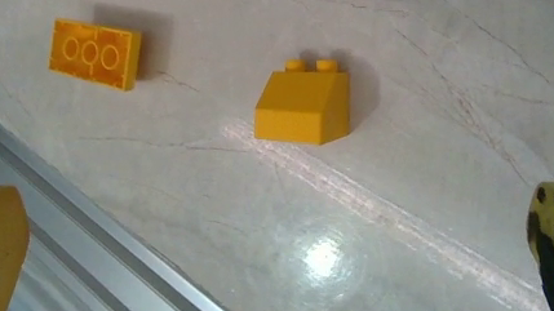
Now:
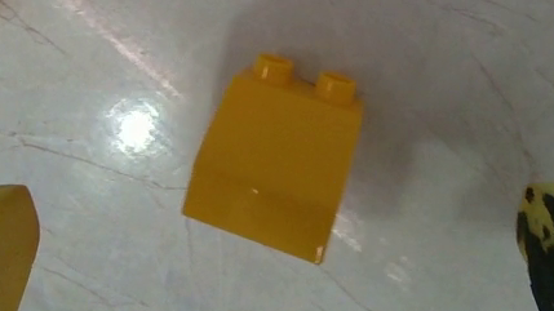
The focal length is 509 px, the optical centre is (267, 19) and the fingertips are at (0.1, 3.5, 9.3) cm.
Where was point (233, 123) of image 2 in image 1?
[271, 90]
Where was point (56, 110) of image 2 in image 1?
[200, 124]
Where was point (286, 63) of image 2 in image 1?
[300, 61]
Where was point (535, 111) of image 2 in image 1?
[438, 51]
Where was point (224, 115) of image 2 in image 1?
[268, 89]
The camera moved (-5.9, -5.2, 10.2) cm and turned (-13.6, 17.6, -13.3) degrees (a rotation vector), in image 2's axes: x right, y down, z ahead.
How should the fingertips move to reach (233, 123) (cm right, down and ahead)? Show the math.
Match in image 1: (271, 90)
Lens distortion: small
Corrected for the turn = (271, 90) rotated by (13.6, -17.6, 13.3) degrees = (108, -51)
Disparity in y = -51 - 123 = -174 px
Pixels from centre = -51 - 19 = -70 px
Depth = (focal length * move down - pixels from centre * move ahead) / disparity = (509 * (-5.2) - (-70) * 10.2) / (-174) = (-2646.8 - (-714)) / (-174) = -1932.8 / (-174) = 11.1 cm
Right of the camera = (x - centre x) * depth / focal length = (233 - 267) * 11.1 / 509 = -0.7 cm
Down from the camera = (y - centre y) * depth / focal length = (123 - 19) * 11.1 / 509 = 2.3 cm
Offset = (right, down, depth) - fingertips = (-0.7, 2.3, 11.1) - (0.1, 3.5, 9.3) = (-0.8, -1.2, 1.8) cm
Between the fingers? no
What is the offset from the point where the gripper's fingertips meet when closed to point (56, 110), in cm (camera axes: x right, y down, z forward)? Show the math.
Match in image 1: (200, 124)
Lens distortion: small
Corrected for the turn = (200, 124) rotated by (13.6, -17.6, 13.3) degrees = (21, -33)
Disparity in y = -33 - 110 = -143 px
Pixels from centre = -33 - 19 = -52 px
Depth = (focal length * move down - pixels from centre * move ahead) / disparity = (509 * (-5.2) - (-52) * 10.2) / (-143) = (-2646.8 - (-530.4)) / (-143) = -2116.4 / (-143) = 14.8 cm
Right of the camera = (x - centre x) * depth / focal length = (56 - 267) * 14.8 / 509 = -6.1 cm
Down from the camera = (y - centre y) * depth / focal length = (110 - 19) * 14.8 / 509 = 2.6 cm
Offset = (right, down, depth) - fingertips = (-6.1, 2.6, 14.8) - (0.1, 3.5, 9.3) = (-6.2, -0.9, 5.5) cm
Between the fingers? no
